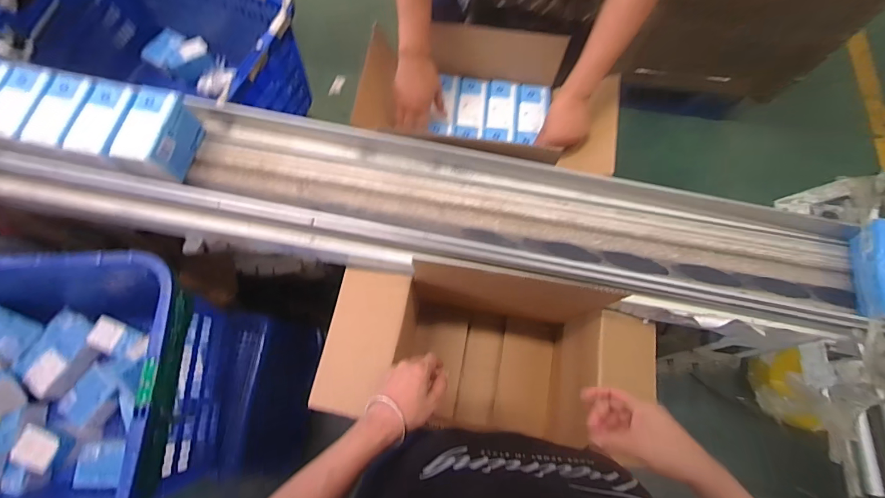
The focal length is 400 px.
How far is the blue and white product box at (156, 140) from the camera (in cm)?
64.5
